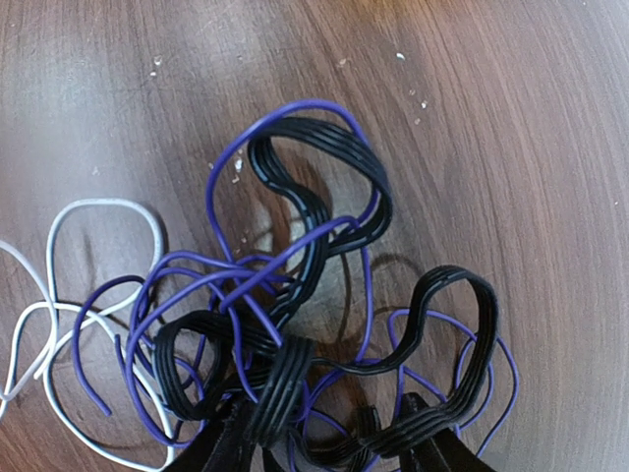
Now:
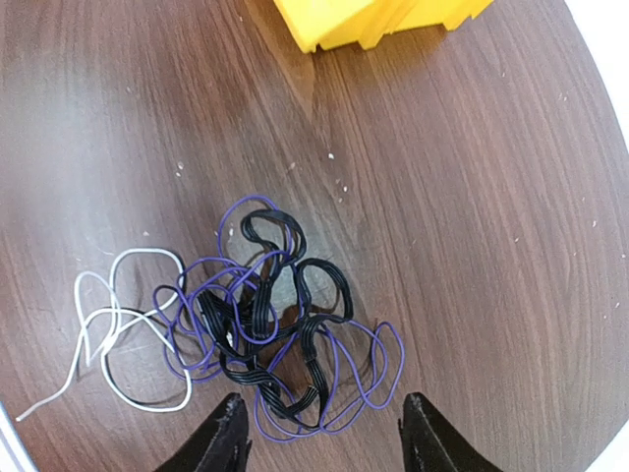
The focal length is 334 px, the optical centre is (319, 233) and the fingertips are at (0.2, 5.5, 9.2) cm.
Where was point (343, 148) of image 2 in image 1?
[417, 47]
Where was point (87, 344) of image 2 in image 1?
[17, 359]
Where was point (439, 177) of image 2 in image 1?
[539, 107]
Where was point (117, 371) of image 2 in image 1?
[65, 395]
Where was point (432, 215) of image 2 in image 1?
[535, 158]
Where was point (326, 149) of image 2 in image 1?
[393, 46]
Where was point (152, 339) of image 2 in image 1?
[112, 352]
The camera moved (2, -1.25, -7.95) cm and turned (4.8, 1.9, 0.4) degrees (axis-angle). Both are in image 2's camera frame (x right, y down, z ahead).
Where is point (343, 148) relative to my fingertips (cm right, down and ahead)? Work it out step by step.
Same point in image 1: (417, 47)
Lens distortion: too large to triangulate
Estimated depth ≈ 20.3 cm
Right of the camera = (x - centre x) × depth / focal length = (343 - 319) × 20.3 / 334 = 1.5 cm
Down from the camera = (y - centre y) × depth / focal length = (148 - 233) × 20.3 / 334 = -5.2 cm
Offset = (right, down, depth) - fingertips = (1.5, -5.2, 20.3) - (0.2, 5.5, 9.2) = (1.3, -10.7, 11.1) cm
Between the fingers? no
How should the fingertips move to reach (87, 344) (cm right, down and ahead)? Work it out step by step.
Same point in image 1: (17, 359)
Lens distortion: too large to triangulate
Estimated depth ≈ 15.7 cm
Right of the camera ≈ -13.7 cm
Down from the camera ≈ 6.5 cm
Offset = (right, down, depth) - fingertips = (-13.7, 6.5, 15.7) - (0.2, 5.5, 9.2) = (-13.9, 1.0, 6.5) cm
Between the fingers? no
